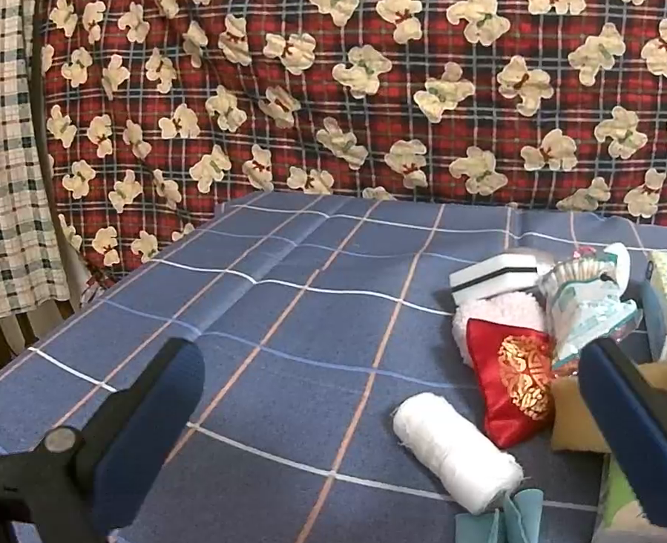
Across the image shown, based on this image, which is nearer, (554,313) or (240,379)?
(554,313)

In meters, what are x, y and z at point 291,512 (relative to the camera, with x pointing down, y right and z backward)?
(0.126, -0.025, -0.214)

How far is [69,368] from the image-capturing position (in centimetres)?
30.9

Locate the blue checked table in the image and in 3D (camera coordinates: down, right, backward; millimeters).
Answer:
(269,328), at (47, -52, -365)

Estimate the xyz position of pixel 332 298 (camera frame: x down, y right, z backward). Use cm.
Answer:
(2.4, -0.2, -40.0)

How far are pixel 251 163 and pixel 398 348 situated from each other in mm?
463

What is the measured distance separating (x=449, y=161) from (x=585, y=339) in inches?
15.01

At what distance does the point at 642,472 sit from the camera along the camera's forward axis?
68 mm

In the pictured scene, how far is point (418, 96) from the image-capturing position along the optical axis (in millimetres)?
537

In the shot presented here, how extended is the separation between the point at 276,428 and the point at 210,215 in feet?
1.791

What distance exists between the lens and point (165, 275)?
444 millimetres

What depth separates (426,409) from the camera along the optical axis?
0.790 ft

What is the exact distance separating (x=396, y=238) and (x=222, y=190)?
350 millimetres

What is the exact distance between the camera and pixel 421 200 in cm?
63.2

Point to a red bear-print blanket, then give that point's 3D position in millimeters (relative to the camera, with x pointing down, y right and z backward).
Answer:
(477, 1), at (-322, 168, -456)

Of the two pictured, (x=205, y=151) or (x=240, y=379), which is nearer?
(x=240, y=379)

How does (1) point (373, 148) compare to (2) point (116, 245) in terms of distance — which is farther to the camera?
(2) point (116, 245)

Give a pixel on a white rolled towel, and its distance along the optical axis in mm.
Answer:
[456,451], 215 mm

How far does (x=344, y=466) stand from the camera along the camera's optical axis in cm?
24.2

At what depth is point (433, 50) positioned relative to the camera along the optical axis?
501 millimetres
